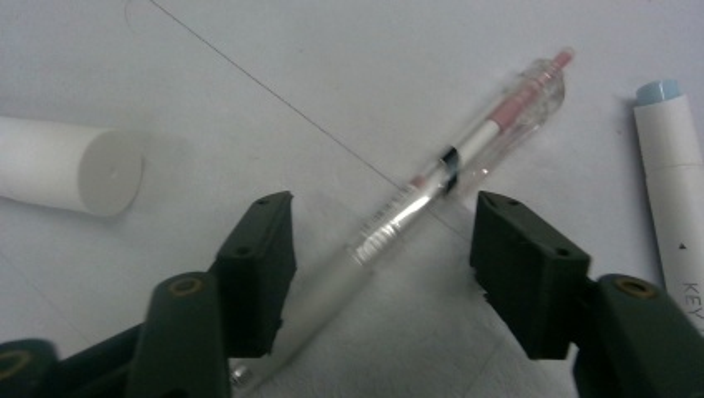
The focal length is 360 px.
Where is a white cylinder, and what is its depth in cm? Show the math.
Position in the image: (75, 169)
Opposite edges: (64, 207), (74, 125)
Apparent span = sqrt((74 - 64)**2 + (207 - 125)**2) = 83 px
Physical span ~ 2.2 cm
Depth = focal length * physical span / apparent span = 360 * 2.2 / 83 = 9.5 cm
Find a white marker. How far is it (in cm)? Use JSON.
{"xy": [673, 174], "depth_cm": 10.4}
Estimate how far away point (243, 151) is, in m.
0.115
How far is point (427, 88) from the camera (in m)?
0.120
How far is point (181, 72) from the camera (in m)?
0.122
